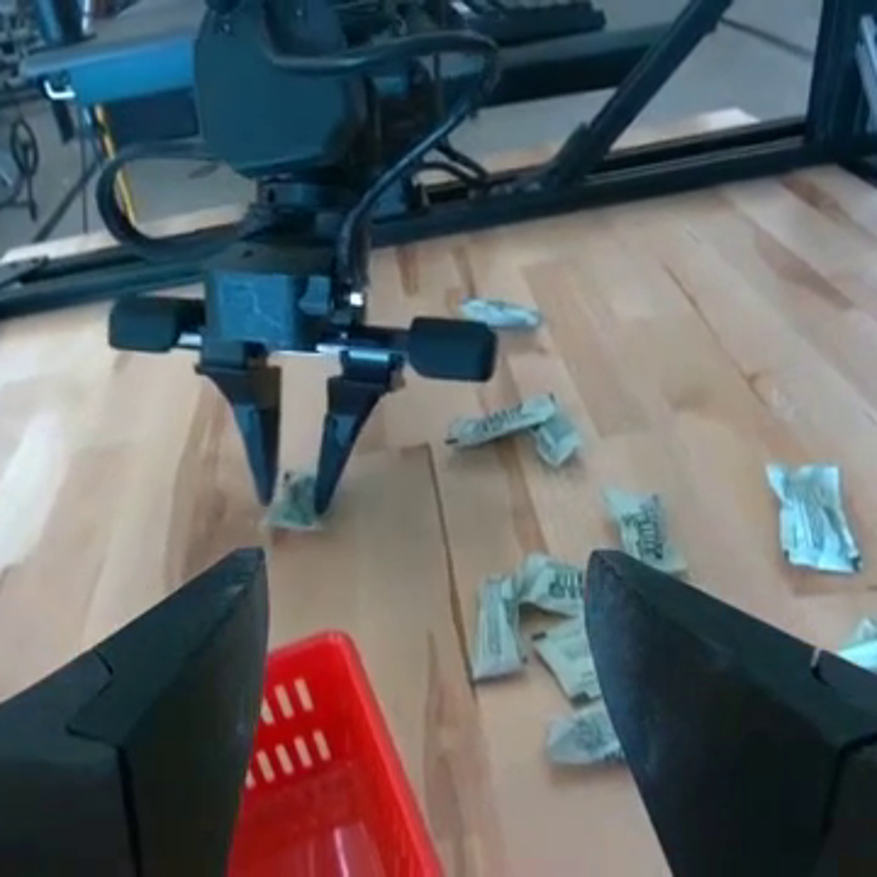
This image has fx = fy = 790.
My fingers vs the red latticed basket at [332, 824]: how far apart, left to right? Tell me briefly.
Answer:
Roughly 1.9 cm left.
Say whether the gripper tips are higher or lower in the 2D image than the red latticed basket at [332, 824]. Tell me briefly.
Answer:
In the 2D image, the gripper tips appear higher than the red latticed basket at [332, 824].
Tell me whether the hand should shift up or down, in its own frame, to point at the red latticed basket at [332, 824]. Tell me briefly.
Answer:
Go down.
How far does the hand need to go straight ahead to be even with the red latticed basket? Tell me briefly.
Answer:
I'd say 11.1 cm.
